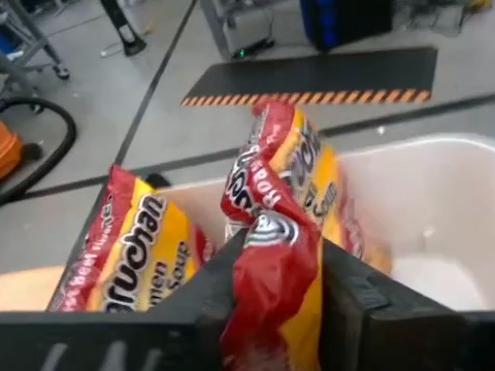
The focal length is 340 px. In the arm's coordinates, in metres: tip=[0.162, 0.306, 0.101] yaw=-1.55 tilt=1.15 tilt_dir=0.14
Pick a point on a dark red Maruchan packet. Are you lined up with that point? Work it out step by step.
Dark red Maruchan packet: pixel (274, 155)
Going straight down, the gripper lands at: (274, 247)
Offset right in the image: about 0.006 m
Offset up in the image: about 0.014 m
Image right, in the arm's axes = (cos(yaw), sin(yaw)) = (cos(-1.55), sin(-1.55)) = (0.021, -1.000)
Image up, in the arm's axes = (-sin(yaw), cos(yaw)) = (1.000, 0.021)
Move = offset right * image right + offset up * image up = 0.006 * (0.021, -1.000) + 0.014 * (1.000, 0.021) = (0.014, -0.006) m
Target = tip + move = (0.162, 0.306) + (0.014, -0.006) = (0.176, 0.300) m
Distance to move = sqrt(0.014^2 + (-0.006)^2) = 0.015 m
Lined up (within 0.02 m)? 0.015 < 0.02, so yes
